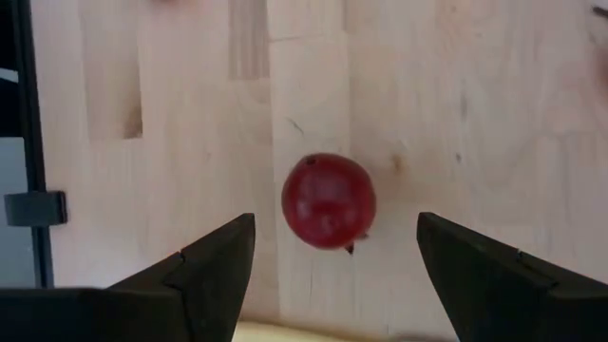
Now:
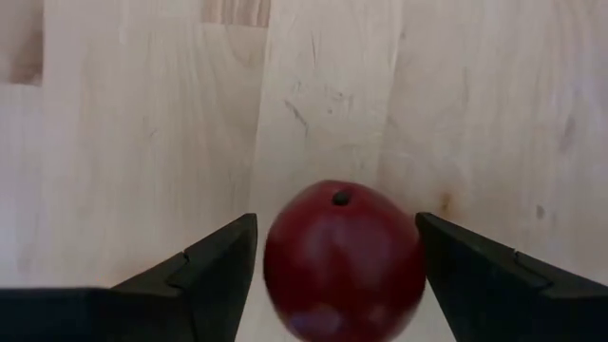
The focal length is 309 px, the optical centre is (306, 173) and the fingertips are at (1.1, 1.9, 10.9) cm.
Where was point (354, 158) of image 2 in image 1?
[335, 146]
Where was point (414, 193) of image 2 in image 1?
[376, 161]
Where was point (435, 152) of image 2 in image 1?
[383, 132]
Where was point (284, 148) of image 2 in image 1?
[291, 148]
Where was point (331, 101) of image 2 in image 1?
[315, 113]
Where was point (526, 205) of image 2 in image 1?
[448, 155]
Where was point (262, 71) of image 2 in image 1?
[270, 103]
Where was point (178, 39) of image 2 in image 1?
[218, 94]
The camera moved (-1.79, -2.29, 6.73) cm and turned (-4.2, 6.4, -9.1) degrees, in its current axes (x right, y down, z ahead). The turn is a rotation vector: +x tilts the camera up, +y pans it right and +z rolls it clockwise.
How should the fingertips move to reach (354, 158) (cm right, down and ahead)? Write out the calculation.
In image 1: (335, 146)
Lens distortion: small
Corrected for the turn = (335, 146) rotated by (4.2, -6.4, 9.1) degrees = (306, 125)
Parallax in x = 306 - 354 = -48 px
Pixels from centre = 306 - 306 = 0 px
Depth = (focal length * move right - pixels from centre * move ahead) / parallax = (309 * (-1.79) - 0 * 6.73) / (-48) = (-553.11 - 0) / (-48) = -553.11 / (-48) = 11.5 cm
Right of the camera = (x - centre x) * depth / focal length = (354 - 306) * 11.5 / 309 = 1.8 cm
Down from the camera = (y - centre y) * depth / focal length = (158 - 173) * 11.5 / 309 = -0.6 cm
Offset = (right, down, depth) - fingertips = (1.8, -0.6, 11.5) - (1.1, 1.9, 10.9) = (0.7, -2.5, 0.6) cm
Would the fingertips close on that exact spot? no
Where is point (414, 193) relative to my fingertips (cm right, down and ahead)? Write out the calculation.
In image 1: (376, 161)
Lens distortion: small
Corrected for the turn = (376, 161) rotated by (4.2, -6.4, 9.1) degrees = (344, 147)
Parallax in x = 344 - 414 = -70 px
Pixels from centre = 344 - 306 = 38 px
Depth = (focal length * move right - pixels from centre * move ahead) / parallax = (309 * (-1.79) - 38 * 6.73) / (-70) = (-553.11 - 255.74) / (-70) = -808.85 / (-70) = 11.6 cm
Right of the camera = (x - centre x) * depth / focal length = (414 - 306) * 11.6 / 309 = 4.1 cm
Down from the camera = (y - centre y) * depth / focal length = (193 - 173) * 11.6 / 309 = 0.8 cm
Offset = (right, down, depth) - fingertips = (4.1, 0.8, 11.6) - (1.1, 1.9, 10.9) = (3.0, -1.1, 0.7) cm
Would the fingertips close on that exact spot? maybe
